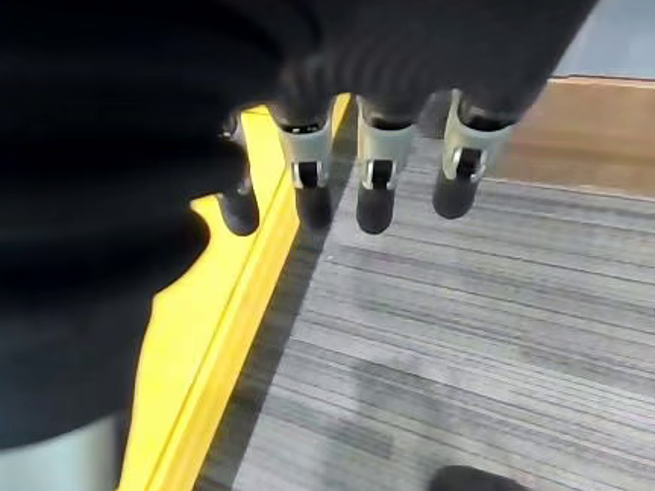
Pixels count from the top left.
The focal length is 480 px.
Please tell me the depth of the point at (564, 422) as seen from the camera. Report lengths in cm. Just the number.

51.6

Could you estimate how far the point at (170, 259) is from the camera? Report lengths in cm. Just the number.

7.1

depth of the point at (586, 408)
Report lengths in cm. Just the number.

51.8

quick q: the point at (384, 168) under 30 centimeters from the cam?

Yes.

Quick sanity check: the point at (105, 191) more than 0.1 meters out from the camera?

No.

